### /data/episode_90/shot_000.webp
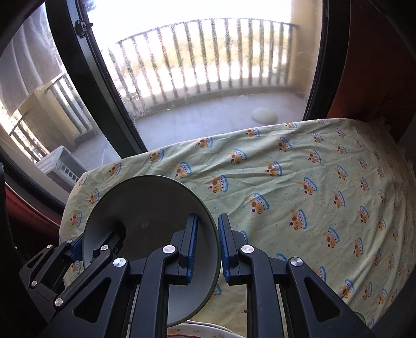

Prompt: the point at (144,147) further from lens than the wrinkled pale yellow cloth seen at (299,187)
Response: yes

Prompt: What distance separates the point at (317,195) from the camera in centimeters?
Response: 25.7 centimeters

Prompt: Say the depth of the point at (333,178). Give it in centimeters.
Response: 27.2 centimeters

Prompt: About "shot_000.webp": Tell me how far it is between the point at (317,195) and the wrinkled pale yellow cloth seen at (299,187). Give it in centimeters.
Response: 4.4 centimeters

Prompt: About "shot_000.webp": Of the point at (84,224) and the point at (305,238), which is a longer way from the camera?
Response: the point at (84,224)

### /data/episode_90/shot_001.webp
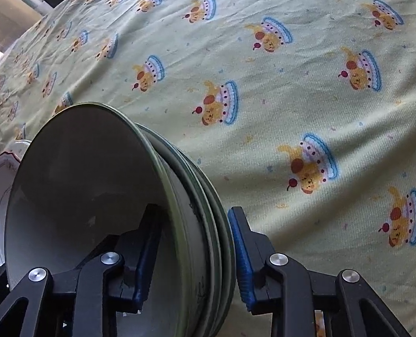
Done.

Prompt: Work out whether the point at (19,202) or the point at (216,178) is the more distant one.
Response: the point at (216,178)

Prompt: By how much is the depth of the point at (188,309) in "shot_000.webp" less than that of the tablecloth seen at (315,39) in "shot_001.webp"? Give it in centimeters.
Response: 8.3 centimeters

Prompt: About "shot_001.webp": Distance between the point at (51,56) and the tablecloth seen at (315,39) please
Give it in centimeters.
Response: 36.5 centimeters

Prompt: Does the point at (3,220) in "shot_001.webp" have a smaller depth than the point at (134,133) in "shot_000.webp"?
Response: yes

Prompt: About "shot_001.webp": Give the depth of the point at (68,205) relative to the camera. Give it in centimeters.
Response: 12.4 centimeters

